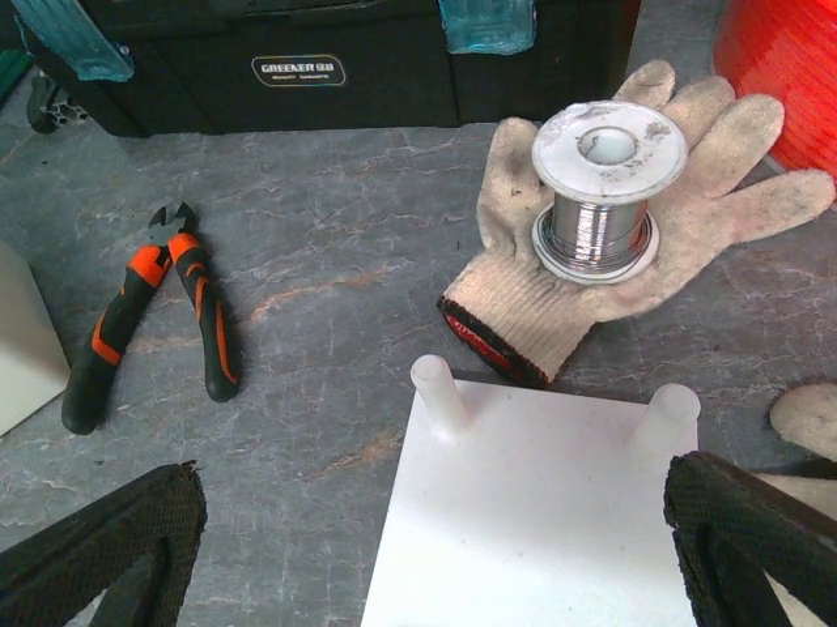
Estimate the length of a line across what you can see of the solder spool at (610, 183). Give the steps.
Real size ≈ 8.4 cm
Endpoints: (610, 101), (610, 282)
Size in pixels = 282 − 101 = 181 px
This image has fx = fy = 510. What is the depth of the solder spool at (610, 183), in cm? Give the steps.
Distance = focal length × real size / size in pixels = 510 × 8.4 / 181 = 23.7 cm
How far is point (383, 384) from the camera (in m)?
0.257
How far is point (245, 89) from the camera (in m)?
0.331
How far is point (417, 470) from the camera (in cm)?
21.7
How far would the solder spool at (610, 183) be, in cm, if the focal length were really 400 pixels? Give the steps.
Distance = focal length × real size / size in pixels = 400 × 8.4 / 181 = 18.6 cm
